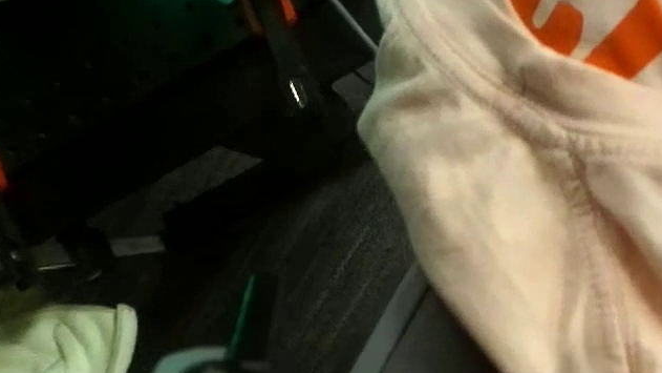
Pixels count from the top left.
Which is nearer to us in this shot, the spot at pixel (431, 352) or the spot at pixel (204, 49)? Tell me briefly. Should be the spot at pixel (431, 352).
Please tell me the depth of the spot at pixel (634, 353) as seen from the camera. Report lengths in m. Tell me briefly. About 0.183 m.
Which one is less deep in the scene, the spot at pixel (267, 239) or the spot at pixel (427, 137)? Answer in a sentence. The spot at pixel (427, 137) sits closer.
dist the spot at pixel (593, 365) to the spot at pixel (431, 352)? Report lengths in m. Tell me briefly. Roughly 0.062 m.
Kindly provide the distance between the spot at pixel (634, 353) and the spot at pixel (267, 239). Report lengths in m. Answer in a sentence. That's roughly 1.191 m.
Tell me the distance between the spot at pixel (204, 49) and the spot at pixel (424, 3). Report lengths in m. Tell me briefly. Approximately 0.290 m.
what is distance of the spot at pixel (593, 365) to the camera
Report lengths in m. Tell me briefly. Estimated at 0.185 m.
